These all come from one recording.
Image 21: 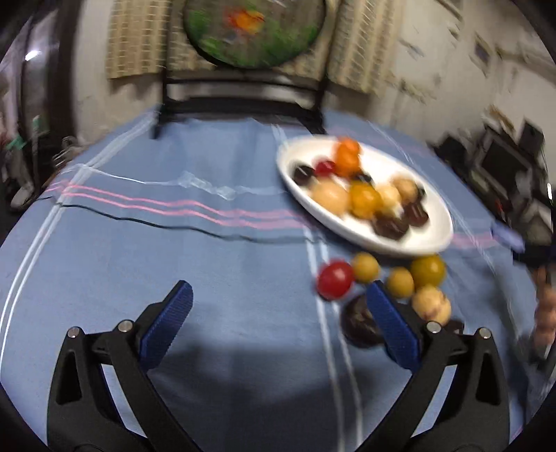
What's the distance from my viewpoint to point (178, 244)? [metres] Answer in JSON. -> {"value_m": 0.174}
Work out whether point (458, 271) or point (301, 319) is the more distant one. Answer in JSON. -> {"value": "point (458, 271)"}
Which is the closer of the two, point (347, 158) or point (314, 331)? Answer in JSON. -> {"value": "point (314, 331)"}
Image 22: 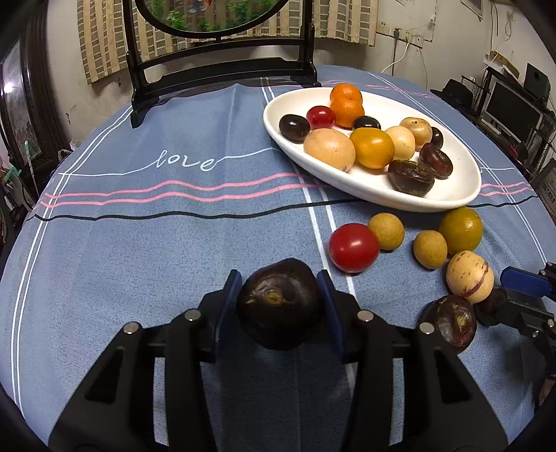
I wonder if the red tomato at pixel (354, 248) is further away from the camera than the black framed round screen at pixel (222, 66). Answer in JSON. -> {"value": false}
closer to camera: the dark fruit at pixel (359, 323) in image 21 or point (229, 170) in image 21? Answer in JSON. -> {"value": "dark fruit at pixel (359, 323) in image 21"}
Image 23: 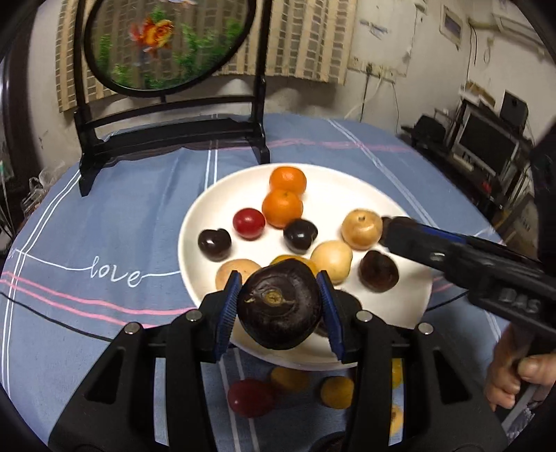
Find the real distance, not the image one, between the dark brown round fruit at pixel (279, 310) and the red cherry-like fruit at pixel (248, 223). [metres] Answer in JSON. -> {"value_m": 0.125}
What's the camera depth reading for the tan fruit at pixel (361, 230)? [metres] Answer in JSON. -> {"value_m": 0.209}
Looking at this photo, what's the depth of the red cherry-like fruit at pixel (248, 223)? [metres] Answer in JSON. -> {"value_m": 0.209}
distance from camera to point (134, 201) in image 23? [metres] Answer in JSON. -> {"value_m": 0.251}
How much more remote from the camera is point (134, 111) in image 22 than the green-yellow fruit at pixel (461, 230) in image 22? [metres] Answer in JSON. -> {"value_m": 0.176}
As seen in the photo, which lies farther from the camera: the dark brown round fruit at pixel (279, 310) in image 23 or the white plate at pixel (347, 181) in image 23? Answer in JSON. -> {"value": "white plate"}
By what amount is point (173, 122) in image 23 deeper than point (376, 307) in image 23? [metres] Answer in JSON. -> {"value_m": 0.162}
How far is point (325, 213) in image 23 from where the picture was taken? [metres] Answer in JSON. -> {"value_m": 0.265}
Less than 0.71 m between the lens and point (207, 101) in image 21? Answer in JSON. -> {"value": true}
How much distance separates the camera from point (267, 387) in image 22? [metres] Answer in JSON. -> {"value_m": 0.084}
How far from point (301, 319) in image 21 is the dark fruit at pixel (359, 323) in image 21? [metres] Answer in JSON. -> {"value_m": 0.044}
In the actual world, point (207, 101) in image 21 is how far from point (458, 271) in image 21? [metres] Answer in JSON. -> {"value_m": 0.541}
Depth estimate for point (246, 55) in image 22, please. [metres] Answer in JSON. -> {"value_m": 0.793}
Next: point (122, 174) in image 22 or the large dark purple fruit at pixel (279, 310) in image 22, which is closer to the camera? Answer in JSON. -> {"value": "large dark purple fruit at pixel (279, 310) in image 22"}
